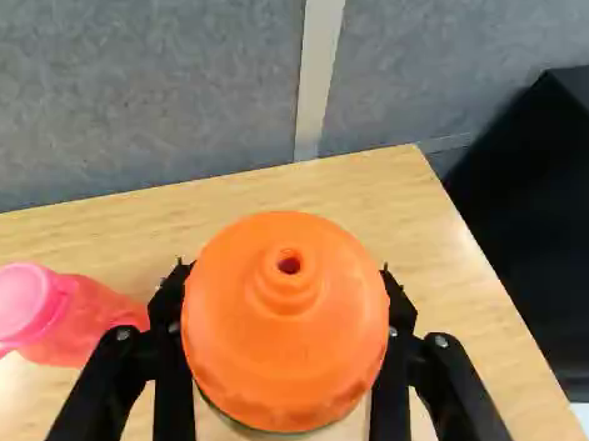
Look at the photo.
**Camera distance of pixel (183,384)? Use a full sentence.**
Pixel (183,384) has a depth from the camera of 10.3 centimetres.

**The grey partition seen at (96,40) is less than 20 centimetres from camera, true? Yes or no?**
no

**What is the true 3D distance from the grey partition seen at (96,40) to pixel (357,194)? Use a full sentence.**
From the grey partition seen at (96,40) to pixel (357,194) it is 34.9 centimetres.

